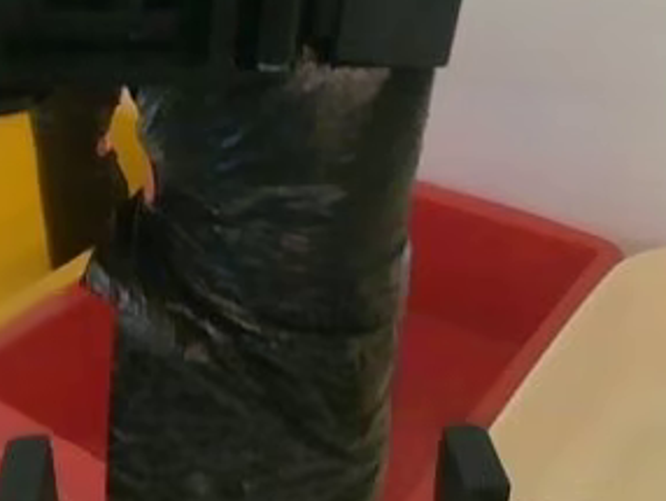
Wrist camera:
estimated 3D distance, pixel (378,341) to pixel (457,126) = 310mm
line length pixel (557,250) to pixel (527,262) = 16mm
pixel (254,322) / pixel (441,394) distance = 294mm
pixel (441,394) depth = 431mm
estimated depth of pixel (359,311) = 152mm
